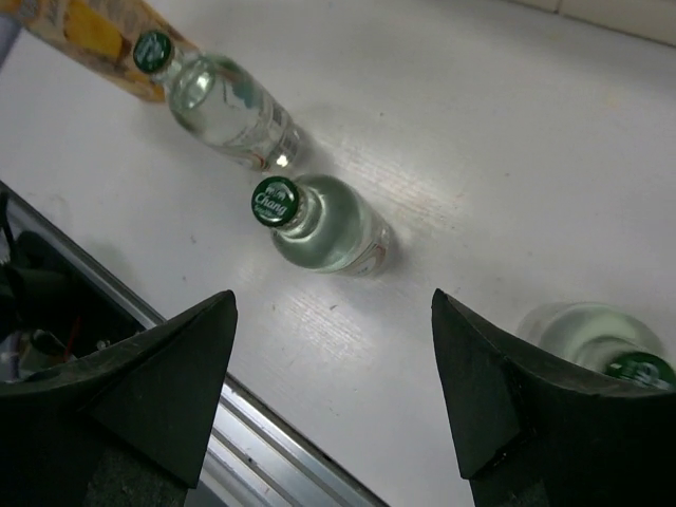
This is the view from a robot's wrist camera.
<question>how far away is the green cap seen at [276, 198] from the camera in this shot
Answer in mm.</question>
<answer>210 mm</answer>
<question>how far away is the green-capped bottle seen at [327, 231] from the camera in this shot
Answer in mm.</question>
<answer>239 mm</answer>
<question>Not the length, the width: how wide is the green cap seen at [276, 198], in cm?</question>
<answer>2.5 cm</answer>
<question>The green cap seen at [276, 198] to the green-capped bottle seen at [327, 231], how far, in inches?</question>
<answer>1.6 in</answer>
